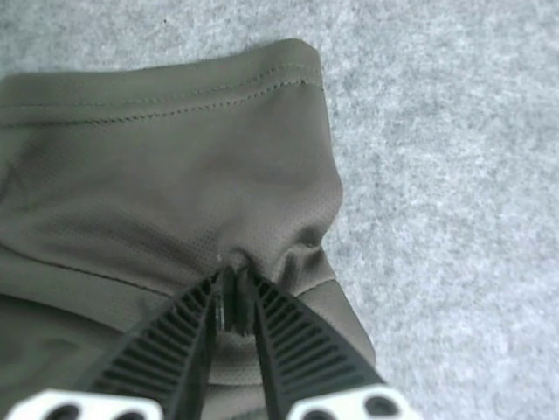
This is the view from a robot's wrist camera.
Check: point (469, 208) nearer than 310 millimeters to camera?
Yep.
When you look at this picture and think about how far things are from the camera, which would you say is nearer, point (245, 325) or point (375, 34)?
Point (245, 325).
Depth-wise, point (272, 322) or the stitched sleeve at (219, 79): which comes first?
Point (272, 322).
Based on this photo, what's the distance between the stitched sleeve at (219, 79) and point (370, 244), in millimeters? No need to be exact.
80 millimeters.
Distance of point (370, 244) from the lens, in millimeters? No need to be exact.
147 millimeters.
